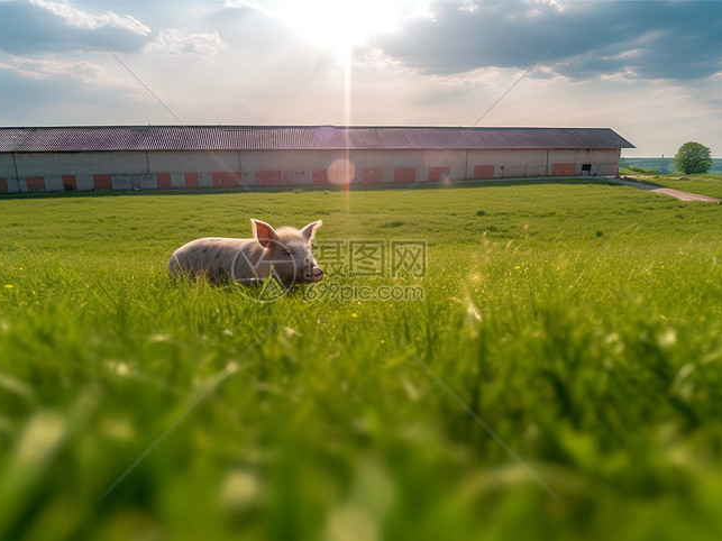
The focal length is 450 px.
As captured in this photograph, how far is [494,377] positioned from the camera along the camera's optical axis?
1.69m

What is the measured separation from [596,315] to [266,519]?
105 inches

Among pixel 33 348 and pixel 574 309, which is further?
pixel 574 309

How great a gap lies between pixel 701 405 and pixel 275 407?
4.41 feet

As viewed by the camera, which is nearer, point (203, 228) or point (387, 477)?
point (387, 477)

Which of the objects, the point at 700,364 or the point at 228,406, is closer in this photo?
the point at 228,406

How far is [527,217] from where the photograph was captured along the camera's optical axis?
2849cm

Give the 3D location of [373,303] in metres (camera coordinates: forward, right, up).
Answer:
(4.84, 0.12, -0.35)

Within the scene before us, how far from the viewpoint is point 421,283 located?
6181mm

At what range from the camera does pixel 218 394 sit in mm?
1422

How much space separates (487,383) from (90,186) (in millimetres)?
61087

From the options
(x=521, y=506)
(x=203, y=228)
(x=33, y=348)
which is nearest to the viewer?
(x=521, y=506)

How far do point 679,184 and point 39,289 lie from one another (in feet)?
190

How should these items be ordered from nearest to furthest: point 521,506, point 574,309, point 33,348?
point 521,506, point 33,348, point 574,309

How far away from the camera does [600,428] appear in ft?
4.63

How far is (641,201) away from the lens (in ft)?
112

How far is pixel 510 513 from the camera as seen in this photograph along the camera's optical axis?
0.74 metres

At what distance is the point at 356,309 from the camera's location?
4633mm

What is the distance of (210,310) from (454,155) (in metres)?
62.3

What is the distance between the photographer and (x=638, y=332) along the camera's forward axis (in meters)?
2.01

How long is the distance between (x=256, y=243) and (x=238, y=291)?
2.66 m

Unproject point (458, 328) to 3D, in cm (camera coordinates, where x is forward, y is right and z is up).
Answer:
(277, 58, -35)

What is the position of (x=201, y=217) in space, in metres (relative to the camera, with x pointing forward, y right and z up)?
(27.29, -9.90, 3.30)
